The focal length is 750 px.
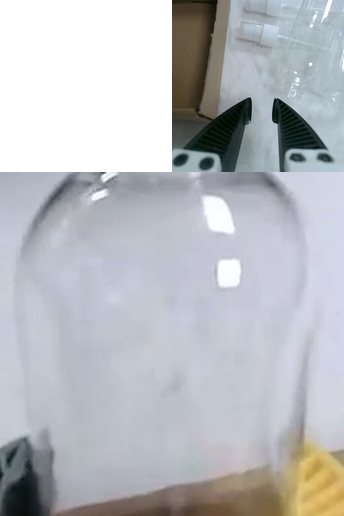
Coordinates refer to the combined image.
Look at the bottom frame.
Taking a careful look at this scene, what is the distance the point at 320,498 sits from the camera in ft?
0.38

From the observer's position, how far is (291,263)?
0.897 feet

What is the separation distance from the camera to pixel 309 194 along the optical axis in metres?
0.30

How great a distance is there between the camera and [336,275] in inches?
10.74

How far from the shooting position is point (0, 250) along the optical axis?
270 mm

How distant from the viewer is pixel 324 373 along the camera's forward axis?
0.24 m

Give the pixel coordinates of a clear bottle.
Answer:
[167,313]
